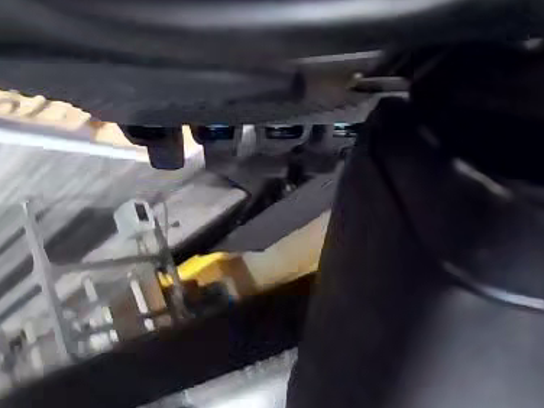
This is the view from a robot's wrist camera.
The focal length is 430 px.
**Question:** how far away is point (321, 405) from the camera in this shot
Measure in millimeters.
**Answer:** 64mm

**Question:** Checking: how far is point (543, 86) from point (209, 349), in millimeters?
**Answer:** 88mm

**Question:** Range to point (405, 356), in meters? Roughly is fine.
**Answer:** 0.05m

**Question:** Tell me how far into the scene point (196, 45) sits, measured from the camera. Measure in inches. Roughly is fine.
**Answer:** 2in

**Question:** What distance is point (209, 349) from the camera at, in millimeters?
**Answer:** 107mm

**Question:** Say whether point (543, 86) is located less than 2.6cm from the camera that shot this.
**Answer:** no

